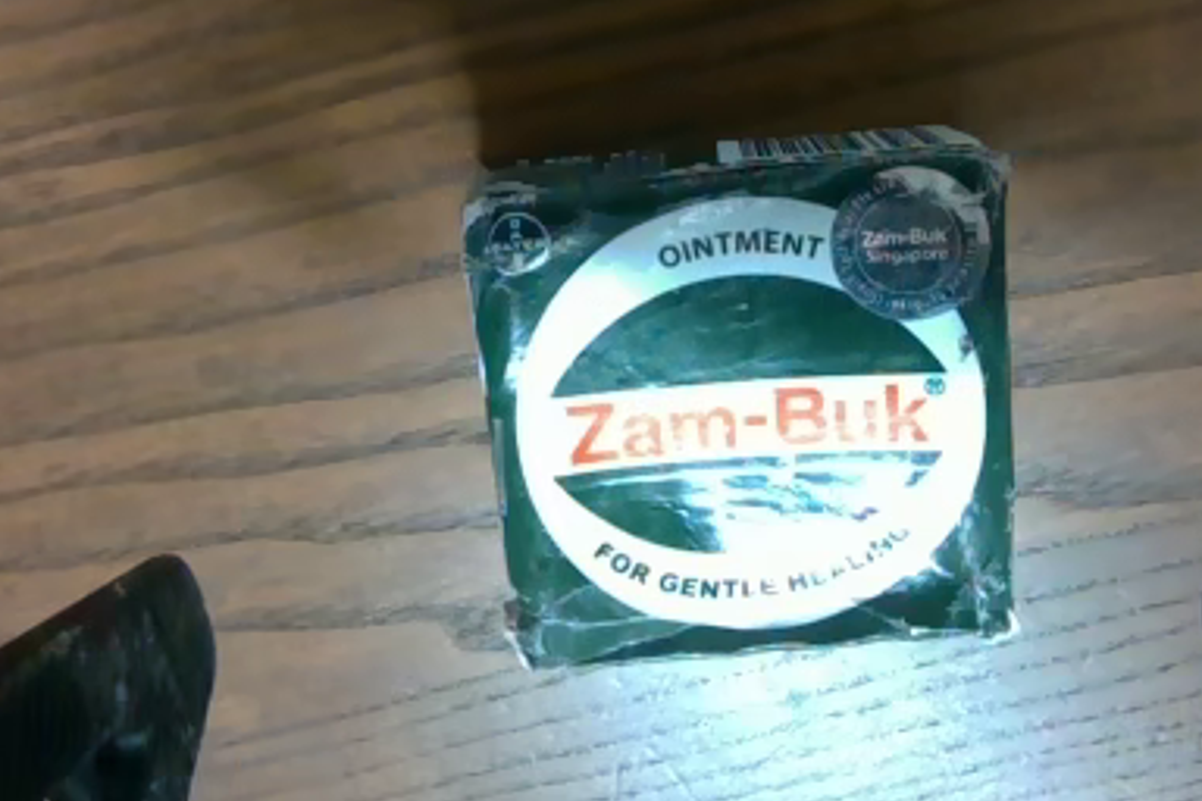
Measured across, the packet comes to 6.1 centimeters.
